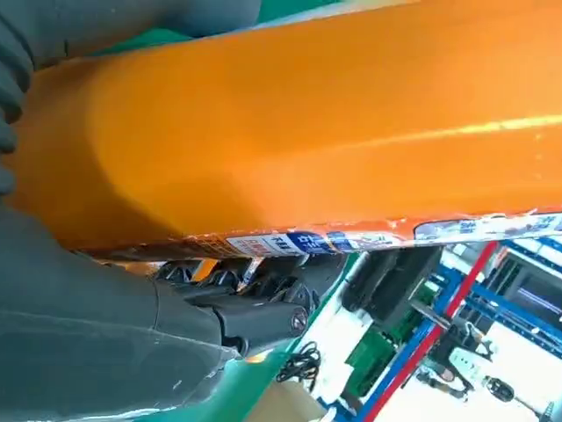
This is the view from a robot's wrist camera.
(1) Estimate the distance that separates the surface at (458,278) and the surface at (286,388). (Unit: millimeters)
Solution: 1874 mm
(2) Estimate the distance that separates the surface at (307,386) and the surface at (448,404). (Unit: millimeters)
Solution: 3442 mm
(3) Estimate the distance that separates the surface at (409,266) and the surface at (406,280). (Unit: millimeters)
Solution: 36 mm
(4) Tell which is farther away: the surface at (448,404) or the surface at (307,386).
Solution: the surface at (448,404)
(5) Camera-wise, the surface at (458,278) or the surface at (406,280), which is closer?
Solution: the surface at (406,280)
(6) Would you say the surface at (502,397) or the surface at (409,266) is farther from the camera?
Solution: the surface at (502,397)
